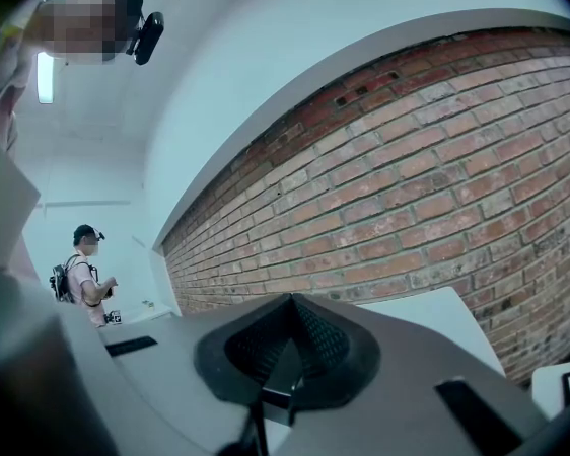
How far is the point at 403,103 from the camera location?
0.915ft

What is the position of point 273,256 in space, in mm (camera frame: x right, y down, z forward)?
(-46, 114, 597)

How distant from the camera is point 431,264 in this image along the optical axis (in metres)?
0.294

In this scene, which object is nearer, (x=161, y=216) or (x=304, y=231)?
(x=304, y=231)

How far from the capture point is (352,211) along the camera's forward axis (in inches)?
16.09

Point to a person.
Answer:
(89, 273)

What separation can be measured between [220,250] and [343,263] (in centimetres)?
65.6

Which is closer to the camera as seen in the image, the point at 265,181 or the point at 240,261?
the point at 265,181

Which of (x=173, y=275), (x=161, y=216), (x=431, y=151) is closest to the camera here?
(x=431, y=151)

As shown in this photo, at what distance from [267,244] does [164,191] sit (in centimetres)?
100.4

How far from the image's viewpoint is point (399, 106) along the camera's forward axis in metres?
0.288

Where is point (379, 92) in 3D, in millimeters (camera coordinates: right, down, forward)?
(275, -399, 308)

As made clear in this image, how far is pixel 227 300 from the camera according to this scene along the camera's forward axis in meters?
0.840

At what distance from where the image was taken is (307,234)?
50.0cm

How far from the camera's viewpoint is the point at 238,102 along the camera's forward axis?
1.466 ft

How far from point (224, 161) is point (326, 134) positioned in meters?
0.451

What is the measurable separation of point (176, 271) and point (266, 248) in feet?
4.421

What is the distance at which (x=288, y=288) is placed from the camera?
1.860ft
